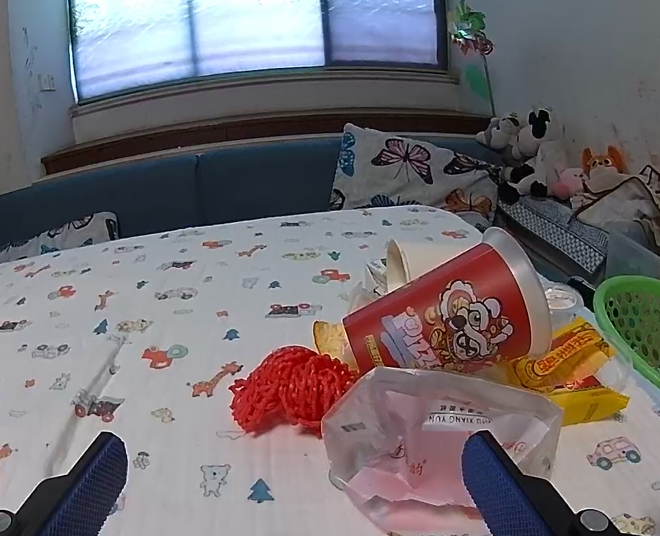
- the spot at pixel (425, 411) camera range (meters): 0.200
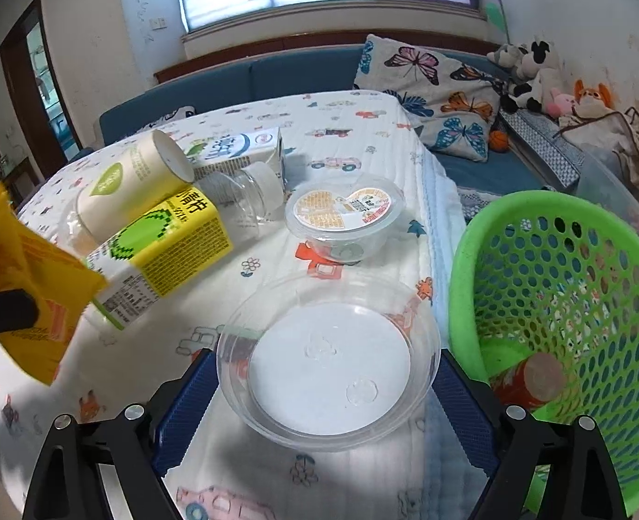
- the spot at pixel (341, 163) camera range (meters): 0.268
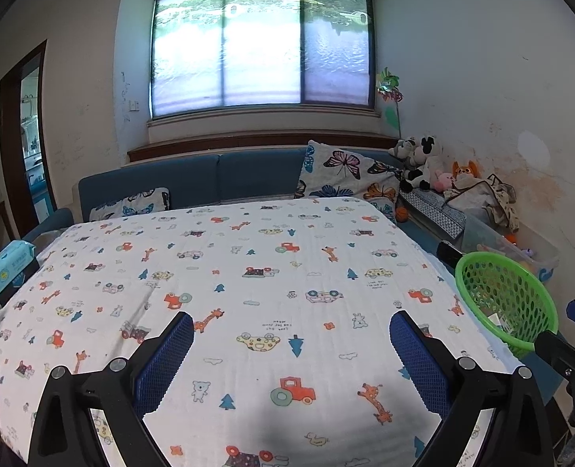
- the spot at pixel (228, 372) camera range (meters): 0.227
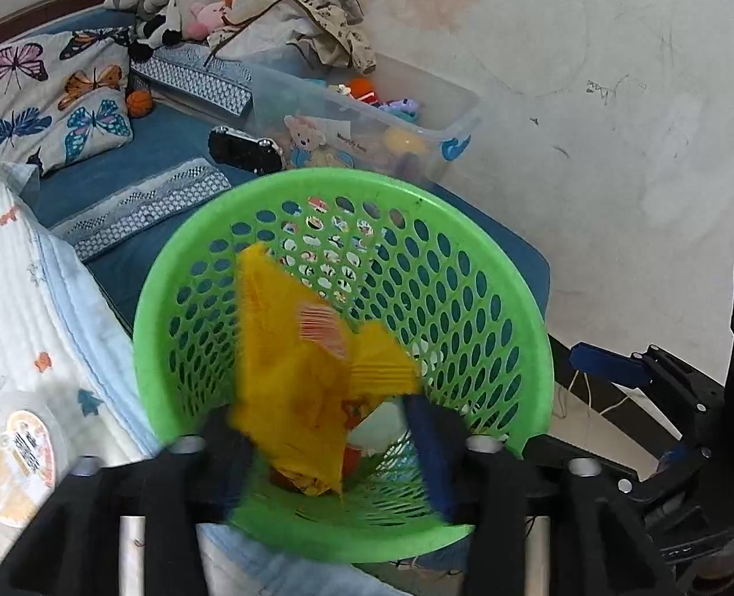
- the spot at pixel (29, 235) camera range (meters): 0.178
